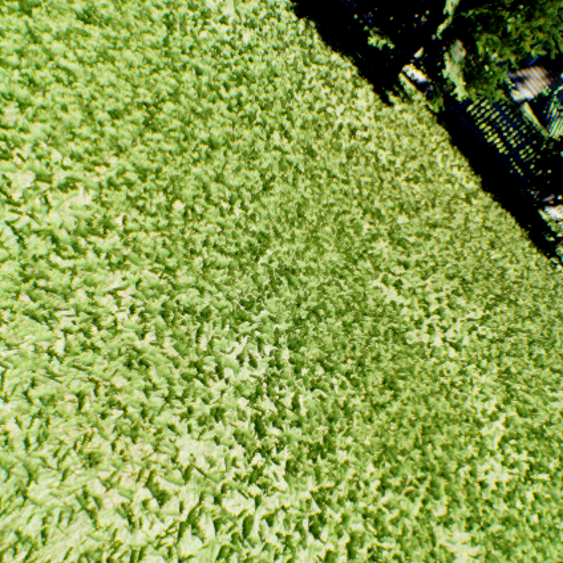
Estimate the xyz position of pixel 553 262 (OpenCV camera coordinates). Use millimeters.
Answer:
(7608, -477, 12241)

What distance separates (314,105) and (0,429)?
648cm

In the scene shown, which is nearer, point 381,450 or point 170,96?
point 381,450

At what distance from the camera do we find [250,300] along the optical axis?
12.3 ft

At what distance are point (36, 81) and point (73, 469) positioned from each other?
313cm

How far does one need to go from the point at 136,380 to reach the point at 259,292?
1543 mm

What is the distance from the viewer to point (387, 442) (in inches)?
151

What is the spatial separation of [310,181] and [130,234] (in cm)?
296

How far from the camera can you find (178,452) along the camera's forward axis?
2.57 m

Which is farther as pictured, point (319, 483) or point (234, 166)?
point (234, 166)

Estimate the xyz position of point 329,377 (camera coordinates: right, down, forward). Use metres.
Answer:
(0.44, 0.89, 3.81)

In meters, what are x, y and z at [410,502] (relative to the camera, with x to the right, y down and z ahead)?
(1.13, 1.93, 3.56)

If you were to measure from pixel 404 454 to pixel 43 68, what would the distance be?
15.4ft

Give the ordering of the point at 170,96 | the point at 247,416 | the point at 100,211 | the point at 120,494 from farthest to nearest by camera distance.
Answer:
the point at 170,96 > the point at 100,211 > the point at 247,416 > the point at 120,494

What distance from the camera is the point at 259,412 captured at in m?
3.19

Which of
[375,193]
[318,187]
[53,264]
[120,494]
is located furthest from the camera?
[375,193]

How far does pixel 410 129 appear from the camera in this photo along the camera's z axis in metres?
10.2

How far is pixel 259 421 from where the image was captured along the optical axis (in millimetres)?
3074

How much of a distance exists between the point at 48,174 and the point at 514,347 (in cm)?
714

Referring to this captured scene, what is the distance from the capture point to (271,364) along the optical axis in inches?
137

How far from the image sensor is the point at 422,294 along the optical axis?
19.4 feet

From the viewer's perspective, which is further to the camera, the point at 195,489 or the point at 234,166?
the point at 234,166

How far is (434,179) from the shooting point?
365 inches
